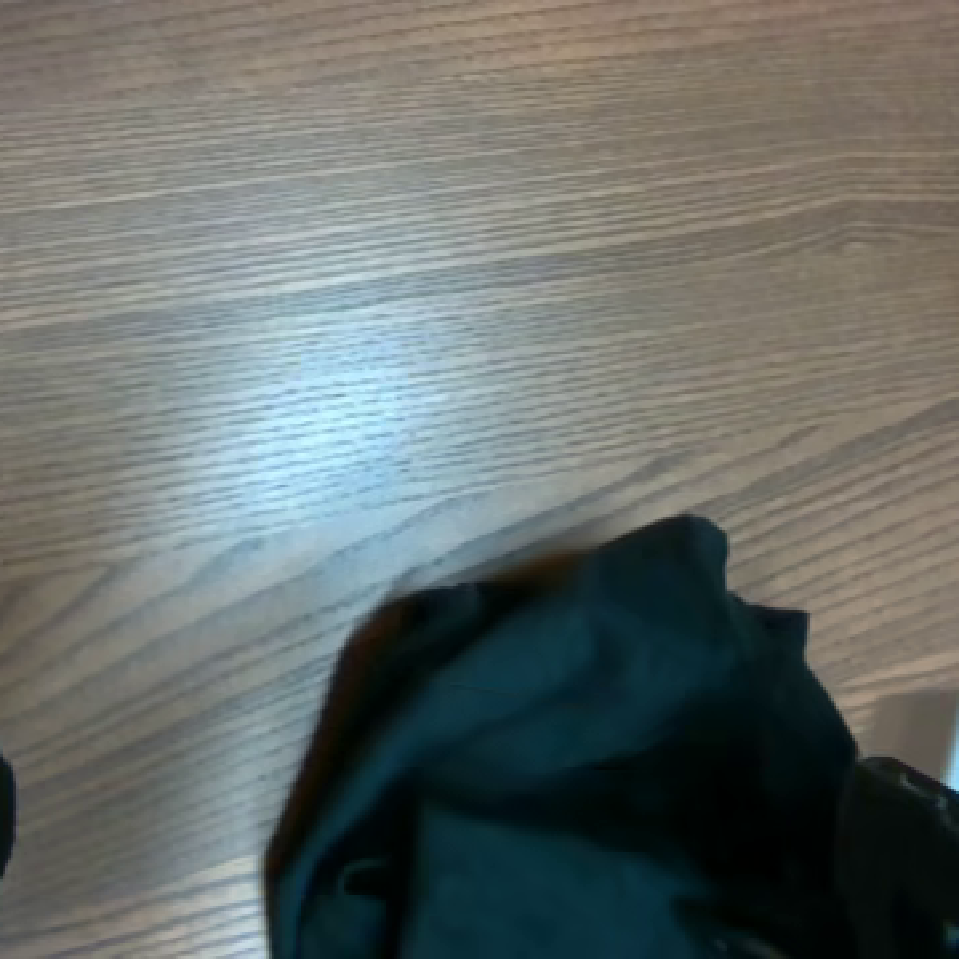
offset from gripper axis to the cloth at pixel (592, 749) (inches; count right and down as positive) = +2.4, +6.3
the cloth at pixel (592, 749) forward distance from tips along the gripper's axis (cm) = 17.5
